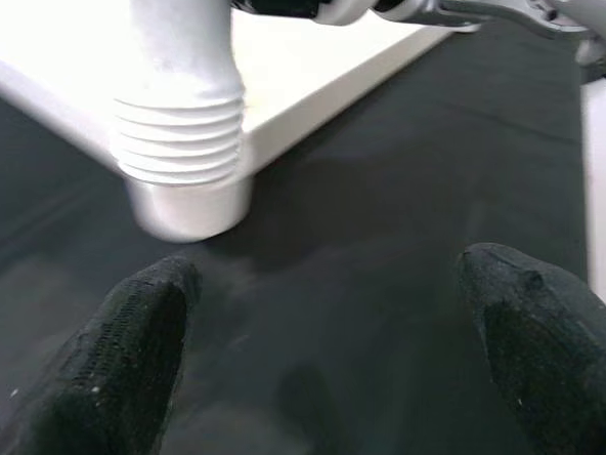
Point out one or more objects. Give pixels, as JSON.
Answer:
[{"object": "round corner socket", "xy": [188, 204]}]

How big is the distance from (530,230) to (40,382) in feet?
1.026

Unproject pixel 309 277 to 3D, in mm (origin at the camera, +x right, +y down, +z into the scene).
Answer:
(4, 28, 235)

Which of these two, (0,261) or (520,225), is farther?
(520,225)

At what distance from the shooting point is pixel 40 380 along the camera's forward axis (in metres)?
0.063

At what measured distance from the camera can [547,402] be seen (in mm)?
69

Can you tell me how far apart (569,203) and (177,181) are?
0.310 m

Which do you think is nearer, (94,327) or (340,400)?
(94,327)

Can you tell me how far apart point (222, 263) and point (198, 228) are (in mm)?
24

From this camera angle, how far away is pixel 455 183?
32.4 cm

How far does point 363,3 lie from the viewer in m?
0.155

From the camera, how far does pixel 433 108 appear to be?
0.400 meters

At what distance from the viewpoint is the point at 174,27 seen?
142 mm

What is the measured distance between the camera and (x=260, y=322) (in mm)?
210

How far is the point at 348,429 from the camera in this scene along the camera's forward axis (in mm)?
180

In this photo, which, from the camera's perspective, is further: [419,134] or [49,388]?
[419,134]

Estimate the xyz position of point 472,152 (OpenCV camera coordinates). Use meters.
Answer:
(0.148, -0.065, 0.360)

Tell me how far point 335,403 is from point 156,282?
132 mm
